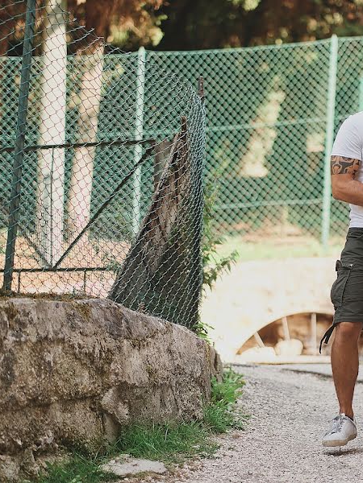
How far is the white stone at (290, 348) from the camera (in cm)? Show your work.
Edge pixels: (274, 347), (303, 347)
Actual size ≈ 31.5 cm
Size in pixels = 303 - 274 = 29 px
Focal length ≈ 1810 px
Distance from the camera = focal length * actual size / size in pixels = 1810 * 31.5 / 29 = 1966.0 cm
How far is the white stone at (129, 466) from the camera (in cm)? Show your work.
Edge pixels: (101, 468), (164, 463)
Actual size ≈ 24.3 cm
Size in pixels = sqrt((164 - 101)^2 + (468 - 463)^2) = 63 px
Distance from the camera = focal length * actual size / size in pixels = 1810 * 24.3 / 63 = 698.1 cm
